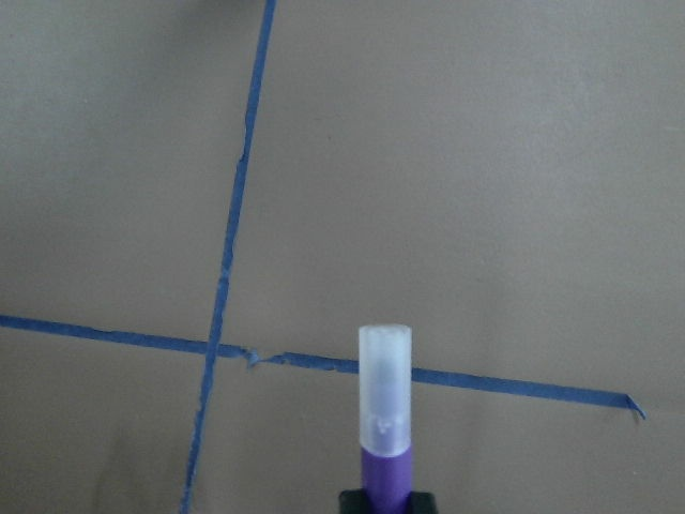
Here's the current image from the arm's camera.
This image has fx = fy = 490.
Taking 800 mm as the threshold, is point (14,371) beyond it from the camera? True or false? false
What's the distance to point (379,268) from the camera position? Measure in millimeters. 390 mm
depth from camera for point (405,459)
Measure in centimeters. 16.0 cm
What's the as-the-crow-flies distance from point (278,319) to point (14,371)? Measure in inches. 9.3 in
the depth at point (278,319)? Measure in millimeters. 394 mm
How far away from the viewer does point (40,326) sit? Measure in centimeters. 42.7 cm
